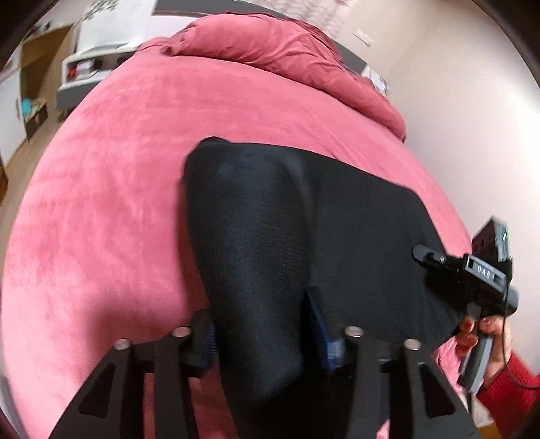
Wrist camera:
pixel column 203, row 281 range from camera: 117 millimeters.
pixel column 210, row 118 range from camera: 311 millimeters.
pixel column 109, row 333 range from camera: 113 millimeters.
